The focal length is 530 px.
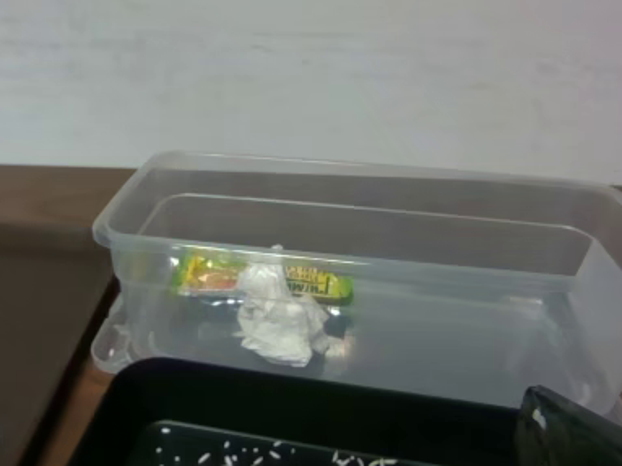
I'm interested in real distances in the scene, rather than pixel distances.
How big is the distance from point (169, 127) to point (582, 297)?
1.400ft

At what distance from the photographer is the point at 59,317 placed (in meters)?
0.357

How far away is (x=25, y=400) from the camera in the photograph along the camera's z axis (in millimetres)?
290

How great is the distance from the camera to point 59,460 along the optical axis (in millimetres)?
260

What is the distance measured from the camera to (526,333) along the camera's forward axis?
1.267 feet

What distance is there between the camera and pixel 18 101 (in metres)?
0.549

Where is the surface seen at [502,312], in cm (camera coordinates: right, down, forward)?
(13.4, 5.7, 39.3)

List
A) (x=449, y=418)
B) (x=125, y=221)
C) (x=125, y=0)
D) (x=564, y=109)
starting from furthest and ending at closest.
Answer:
(x=564, y=109) → (x=125, y=0) → (x=125, y=221) → (x=449, y=418)

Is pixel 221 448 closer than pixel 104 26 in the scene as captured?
Yes

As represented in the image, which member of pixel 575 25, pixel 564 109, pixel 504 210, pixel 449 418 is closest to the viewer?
pixel 449 418

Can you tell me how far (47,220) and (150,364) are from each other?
28.0 cm

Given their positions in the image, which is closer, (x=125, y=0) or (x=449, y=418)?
(x=449, y=418)

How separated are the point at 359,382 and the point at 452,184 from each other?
0.151m

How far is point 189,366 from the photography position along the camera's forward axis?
0.273 metres

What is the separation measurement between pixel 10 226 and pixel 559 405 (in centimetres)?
46.7

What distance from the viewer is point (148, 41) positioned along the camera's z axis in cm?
52.8

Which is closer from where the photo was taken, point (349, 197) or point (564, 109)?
point (349, 197)

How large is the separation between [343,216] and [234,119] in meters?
0.239

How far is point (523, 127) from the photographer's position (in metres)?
0.596

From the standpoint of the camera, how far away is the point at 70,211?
1.629ft

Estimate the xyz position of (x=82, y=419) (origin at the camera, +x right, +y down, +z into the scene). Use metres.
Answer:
(-0.131, 0.107, 0.284)

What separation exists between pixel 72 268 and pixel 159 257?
0.572ft

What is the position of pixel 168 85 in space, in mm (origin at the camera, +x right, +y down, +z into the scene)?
(-153, -158, 551)
